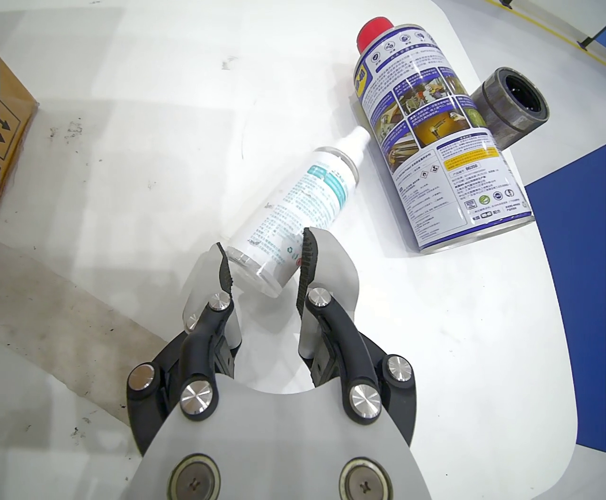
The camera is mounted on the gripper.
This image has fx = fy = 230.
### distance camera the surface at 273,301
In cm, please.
Roughly 14.5 cm

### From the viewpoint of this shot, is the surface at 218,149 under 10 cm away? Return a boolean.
False

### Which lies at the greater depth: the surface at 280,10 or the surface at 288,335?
The surface at 280,10

